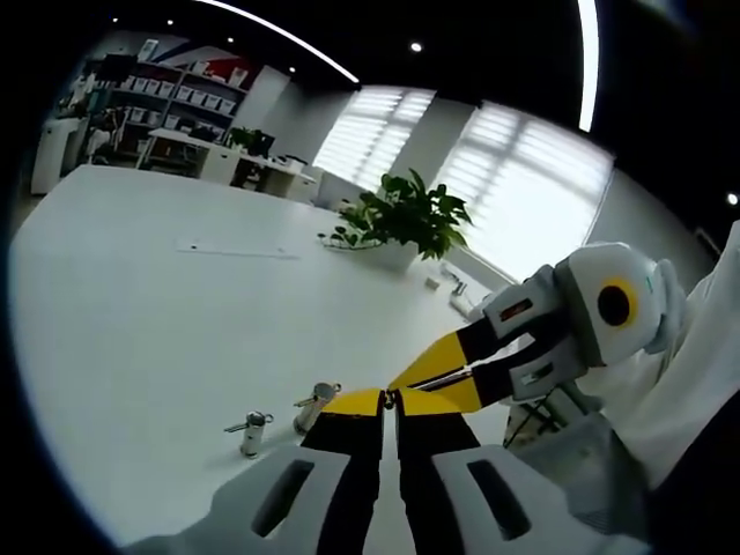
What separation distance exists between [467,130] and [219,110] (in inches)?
168.93

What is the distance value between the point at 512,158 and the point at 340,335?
2597 millimetres

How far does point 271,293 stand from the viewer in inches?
14.89

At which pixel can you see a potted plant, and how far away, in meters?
[405,213], 0.796 meters

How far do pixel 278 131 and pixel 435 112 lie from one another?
11.376 feet

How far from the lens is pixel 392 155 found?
2.924 meters

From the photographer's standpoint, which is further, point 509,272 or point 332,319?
point 509,272

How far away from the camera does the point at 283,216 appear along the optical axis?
0.796 meters

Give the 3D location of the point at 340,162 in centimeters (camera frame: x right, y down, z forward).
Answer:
(-69.3, -184.7, 341.1)

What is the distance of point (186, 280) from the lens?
0.276 m

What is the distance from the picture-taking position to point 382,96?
10.034ft

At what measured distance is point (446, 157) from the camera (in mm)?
2445

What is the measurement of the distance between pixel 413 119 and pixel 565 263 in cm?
343.6

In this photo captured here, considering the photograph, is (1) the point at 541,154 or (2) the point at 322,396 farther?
(1) the point at 541,154

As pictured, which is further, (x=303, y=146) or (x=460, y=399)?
(x=303, y=146)

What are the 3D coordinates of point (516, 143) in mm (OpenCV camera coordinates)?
(1397, -1479, 2039)

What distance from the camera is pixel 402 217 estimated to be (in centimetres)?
79.9

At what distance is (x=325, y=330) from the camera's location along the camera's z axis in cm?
37.3
